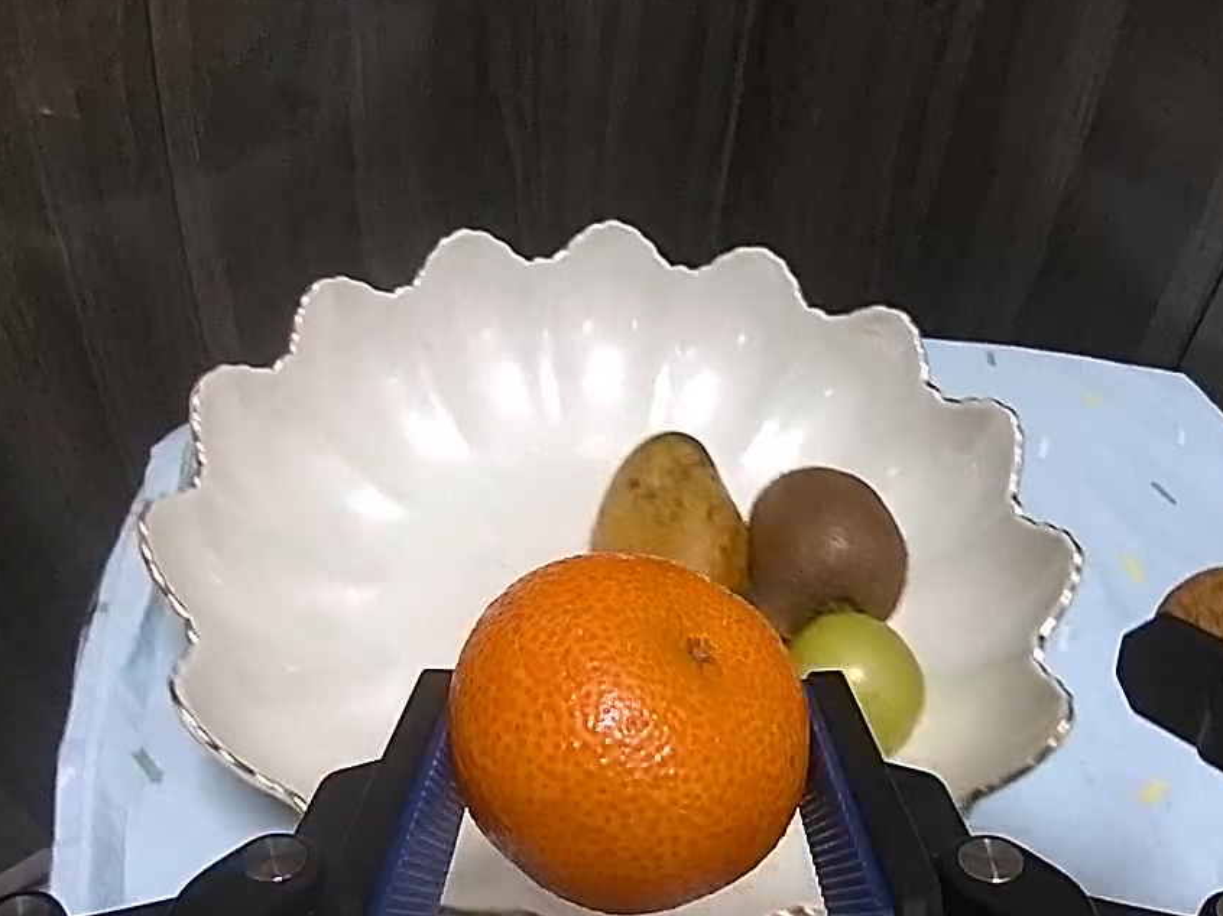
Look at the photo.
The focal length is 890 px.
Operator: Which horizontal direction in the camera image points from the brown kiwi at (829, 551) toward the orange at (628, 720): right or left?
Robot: left
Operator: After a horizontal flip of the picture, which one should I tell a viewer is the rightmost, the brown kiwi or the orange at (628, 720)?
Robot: the orange
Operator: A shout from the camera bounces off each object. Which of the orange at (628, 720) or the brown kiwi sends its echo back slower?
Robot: the brown kiwi
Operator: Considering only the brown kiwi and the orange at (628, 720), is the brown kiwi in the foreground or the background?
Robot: the background
